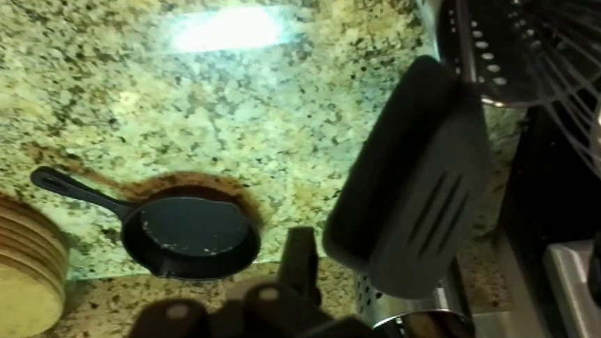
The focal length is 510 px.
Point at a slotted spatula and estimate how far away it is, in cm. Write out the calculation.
Position in the image: (430, 217)
Opposite edges: (368, 276), (470, 90)
Apparent span = √((470 − 368)² + (276 − 90)²) = 212 px
True span ≈ 10.9 cm
Depth = focal length × true span / apparent span = 510 × 10.9 / 212 = 26.2 cm
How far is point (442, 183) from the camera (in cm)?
27.0
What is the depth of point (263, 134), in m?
0.535
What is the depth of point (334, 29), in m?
0.456
